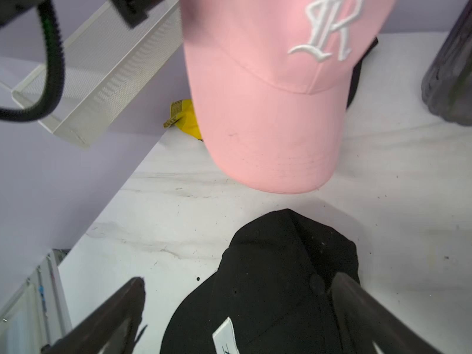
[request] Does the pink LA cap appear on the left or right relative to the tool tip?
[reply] Right.
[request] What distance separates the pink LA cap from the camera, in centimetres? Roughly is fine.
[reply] Roughly 10 cm.
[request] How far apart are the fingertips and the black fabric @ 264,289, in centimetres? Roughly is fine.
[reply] Roughly 10 cm.
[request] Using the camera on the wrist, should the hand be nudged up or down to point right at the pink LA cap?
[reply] Up.
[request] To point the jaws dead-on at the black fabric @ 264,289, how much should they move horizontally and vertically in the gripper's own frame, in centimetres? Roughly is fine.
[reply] 2 cm to the right and 8 cm down.
